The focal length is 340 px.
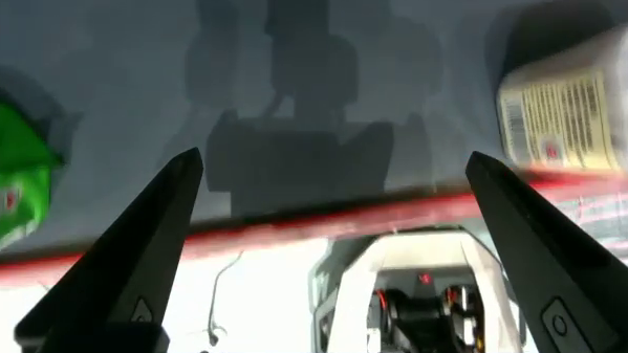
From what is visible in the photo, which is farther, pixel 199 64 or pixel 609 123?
pixel 199 64

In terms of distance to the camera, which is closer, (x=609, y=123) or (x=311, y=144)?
(x=609, y=123)

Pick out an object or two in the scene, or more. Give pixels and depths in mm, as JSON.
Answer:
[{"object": "green pack", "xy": [7, 193], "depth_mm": 156}, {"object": "tub", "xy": [574, 109], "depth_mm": 129}]

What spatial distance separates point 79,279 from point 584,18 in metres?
0.242

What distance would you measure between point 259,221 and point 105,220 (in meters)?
0.082

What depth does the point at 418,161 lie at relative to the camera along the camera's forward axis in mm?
182

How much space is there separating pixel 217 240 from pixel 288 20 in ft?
0.400

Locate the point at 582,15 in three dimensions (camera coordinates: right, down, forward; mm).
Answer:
(139, -84, 179)

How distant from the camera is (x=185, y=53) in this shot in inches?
7.07

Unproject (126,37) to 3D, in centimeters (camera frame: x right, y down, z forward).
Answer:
(-9.8, -7.3, 17.9)

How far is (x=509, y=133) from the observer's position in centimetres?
17.4

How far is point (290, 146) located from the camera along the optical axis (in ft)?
0.596

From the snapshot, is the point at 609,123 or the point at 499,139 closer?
the point at 609,123

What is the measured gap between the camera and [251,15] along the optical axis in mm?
179

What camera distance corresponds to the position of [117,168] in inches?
7.10

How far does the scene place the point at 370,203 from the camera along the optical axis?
184 mm

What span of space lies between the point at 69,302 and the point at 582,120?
0.541 ft

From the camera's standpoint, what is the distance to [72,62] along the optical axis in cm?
17.9
